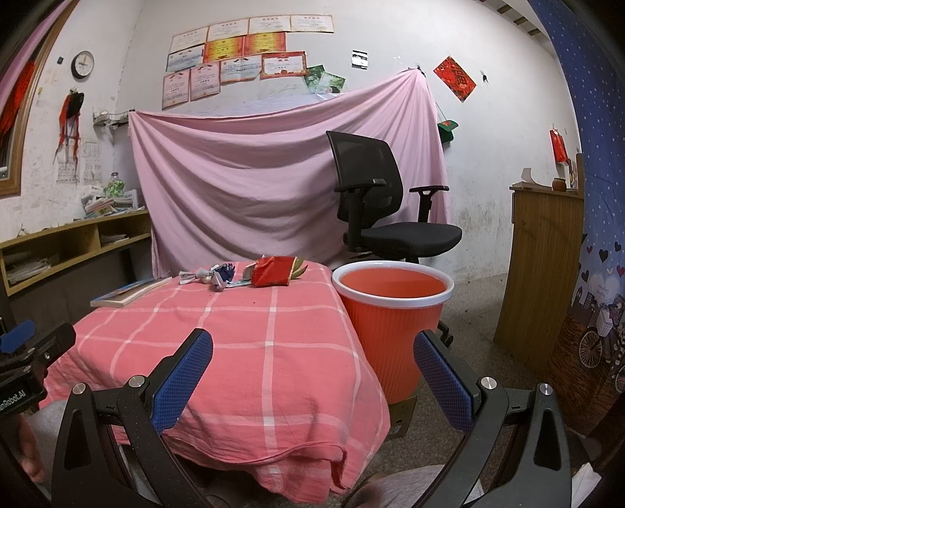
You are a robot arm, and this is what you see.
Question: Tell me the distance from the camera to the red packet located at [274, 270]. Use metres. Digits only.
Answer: 0.440

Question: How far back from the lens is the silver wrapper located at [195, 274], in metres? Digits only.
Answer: 0.489

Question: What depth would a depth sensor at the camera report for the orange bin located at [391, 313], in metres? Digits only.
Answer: 0.390

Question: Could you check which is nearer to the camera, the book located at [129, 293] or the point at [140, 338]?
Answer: point at [140, 338]

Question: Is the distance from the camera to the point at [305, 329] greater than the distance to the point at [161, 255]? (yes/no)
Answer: no

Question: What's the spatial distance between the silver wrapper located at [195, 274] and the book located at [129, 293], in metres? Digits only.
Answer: 0.172

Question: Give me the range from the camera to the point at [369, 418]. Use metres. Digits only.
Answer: 0.235

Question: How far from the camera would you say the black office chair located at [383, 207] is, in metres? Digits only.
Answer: 1.228

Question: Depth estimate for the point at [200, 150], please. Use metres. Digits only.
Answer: 1.131

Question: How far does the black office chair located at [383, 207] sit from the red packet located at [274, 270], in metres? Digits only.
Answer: 0.962

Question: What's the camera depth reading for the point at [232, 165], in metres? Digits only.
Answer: 1.187

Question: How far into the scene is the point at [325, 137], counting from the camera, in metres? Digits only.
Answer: 1.184

